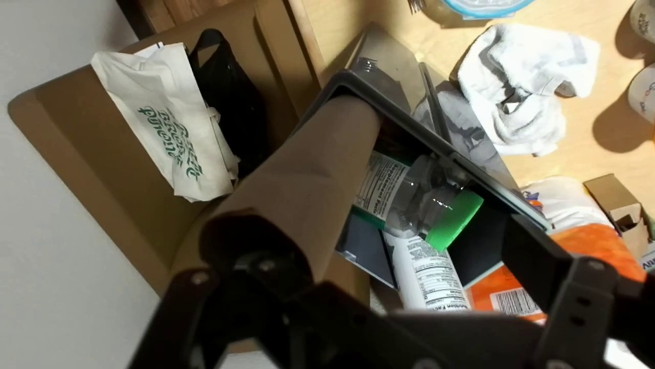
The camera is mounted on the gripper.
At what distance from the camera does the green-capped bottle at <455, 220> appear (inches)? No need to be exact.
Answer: Somewhere near 12 inches.
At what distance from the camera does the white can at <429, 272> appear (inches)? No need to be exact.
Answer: Somewhere near 12 inches.
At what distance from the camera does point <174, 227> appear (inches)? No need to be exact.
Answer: Somewhere near 44 inches.
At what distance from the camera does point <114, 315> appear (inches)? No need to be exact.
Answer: Somewhere near 40 inches.
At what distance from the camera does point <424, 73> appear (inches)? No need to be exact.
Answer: Somewhere near 21 inches.
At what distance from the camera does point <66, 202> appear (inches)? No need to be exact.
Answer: Somewhere near 37 inches.
